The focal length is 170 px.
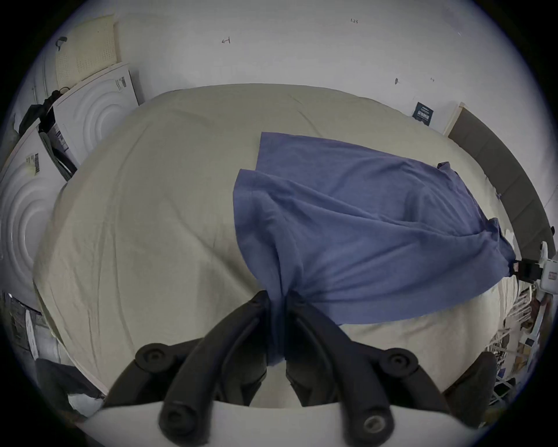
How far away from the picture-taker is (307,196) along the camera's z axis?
7.71 inches

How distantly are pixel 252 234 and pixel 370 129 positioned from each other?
1.423 feet

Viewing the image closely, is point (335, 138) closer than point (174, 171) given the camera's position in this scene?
No

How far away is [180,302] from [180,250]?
0.057m

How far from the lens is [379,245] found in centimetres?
17.2

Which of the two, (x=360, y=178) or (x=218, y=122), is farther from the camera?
(x=218, y=122)

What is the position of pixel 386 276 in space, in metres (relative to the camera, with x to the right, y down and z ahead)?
(0.124, 0.060, 0.160)

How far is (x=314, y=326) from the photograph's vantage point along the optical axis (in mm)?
69

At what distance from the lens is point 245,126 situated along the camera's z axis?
0.303m

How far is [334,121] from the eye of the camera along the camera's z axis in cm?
35.3

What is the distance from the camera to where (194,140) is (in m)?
0.272

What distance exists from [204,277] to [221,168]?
6.24 inches

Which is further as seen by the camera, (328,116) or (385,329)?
(328,116)

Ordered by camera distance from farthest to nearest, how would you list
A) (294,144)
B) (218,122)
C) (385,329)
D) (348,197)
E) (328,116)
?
(328,116) → (218,122) → (294,144) → (348,197) → (385,329)

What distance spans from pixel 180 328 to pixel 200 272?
0.204 feet

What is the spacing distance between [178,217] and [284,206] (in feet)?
0.436

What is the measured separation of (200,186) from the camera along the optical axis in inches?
8.19

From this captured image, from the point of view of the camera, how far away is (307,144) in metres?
0.258

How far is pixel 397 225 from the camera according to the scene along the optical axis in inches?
6.93

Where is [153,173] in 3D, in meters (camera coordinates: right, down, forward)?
(-0.217, -0.087, 0.222)

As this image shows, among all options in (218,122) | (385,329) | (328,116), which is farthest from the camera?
(328,116)

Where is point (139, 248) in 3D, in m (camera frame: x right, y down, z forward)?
(-0.173, 0.031, 0.155)

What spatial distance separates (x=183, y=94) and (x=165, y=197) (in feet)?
2.469
